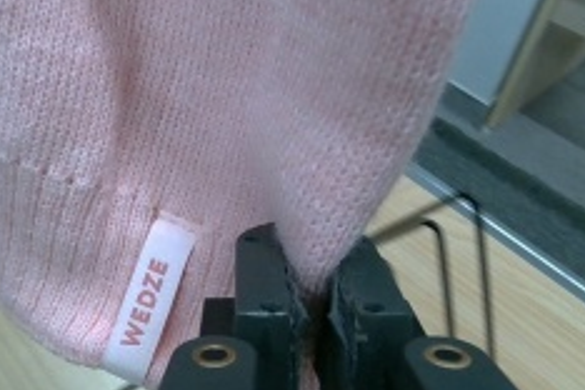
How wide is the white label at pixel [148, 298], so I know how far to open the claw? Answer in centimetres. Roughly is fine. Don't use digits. one centimetre
